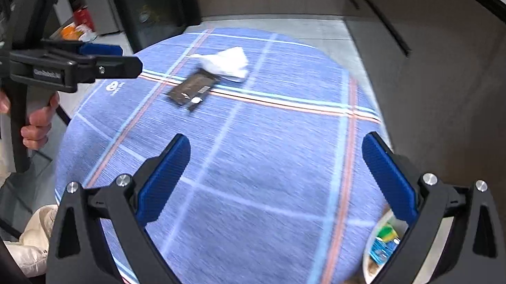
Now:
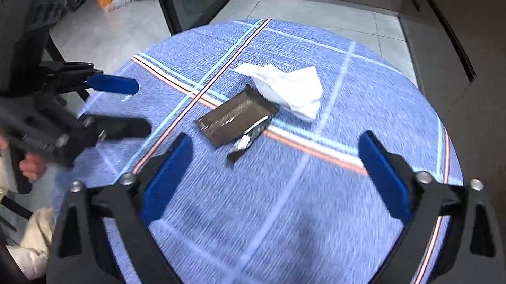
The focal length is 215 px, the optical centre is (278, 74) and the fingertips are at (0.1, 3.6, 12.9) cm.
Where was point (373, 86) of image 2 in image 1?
[287, 57]
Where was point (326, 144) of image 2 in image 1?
[254, 94]
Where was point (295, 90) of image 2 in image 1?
[227, 61]
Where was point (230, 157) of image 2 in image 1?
[189, 110]
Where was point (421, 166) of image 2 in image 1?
[328, 100]
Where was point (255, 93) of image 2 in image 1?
[204, 72]
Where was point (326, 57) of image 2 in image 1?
[253, 45]
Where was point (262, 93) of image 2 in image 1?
[208, 70]
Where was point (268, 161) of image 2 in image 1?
[213, 108]
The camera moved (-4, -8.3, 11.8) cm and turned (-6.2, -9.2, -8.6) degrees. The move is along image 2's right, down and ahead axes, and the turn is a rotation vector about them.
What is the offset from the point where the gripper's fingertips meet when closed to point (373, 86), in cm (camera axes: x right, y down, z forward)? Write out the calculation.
Match in image 1: (287, 57)
Lens distortion: small
Corrected for the turn = (287, 57) rotated by (6.2, 9.2, 8.6) degrees = (327, 37)
Parallax in y = 37 - 86 = -49 px
Pixels from centre = 37 - 74 = -37 px
Depth = (focal length * move down - pixels from centre * move ahead) / parallax = (215 * (-8.3) - (-37) * 11.8) / (-49) = (-1784.5 - (-436.6)) / (-49) = -1347.9 / (-49) = 27.5 cm
Right of the camera ~ 13.1 cm
Down from the camera ~ 1.7 cm
Offset = (right, down, depth) - fingertips = (13.1, 1.7, 27.5) - (0.1, 3.6, 12.9) = (13.0, -1.9, 14.6) cm
Would closing now pinch that exact spot? no
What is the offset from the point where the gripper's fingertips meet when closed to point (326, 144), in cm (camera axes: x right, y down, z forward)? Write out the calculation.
Match in image 1: (254, 94)
Lens distortion: small
Corrected for the turn = (254, 94) rotated by (6.2, 9.2, 8.6) degrees = (288, 69)
Parallax in y = 69 - 144 = -75 px
Pixels from centre = 69 - 74 = -5 px
Depth = (focal length * move down - pixels from centre * move ahead) / parallax = (215 * (-8.3) - (-5) * 11.8) / (-75) = (-1784.5 - (-59)) / (-75) = -1725.5 / (-75) = 23.0 cm
Right of the camera ~ 5.4 cm
Down from the camera ~ 8.0 cm
Offset = (right, down, depth) - fingertips = (5.4, 8.0, 23.0) - (0.1, 3.6, 12.9) = (5.3, 4.4, 10.1) cm
Would closing now pinch that exact spot? no
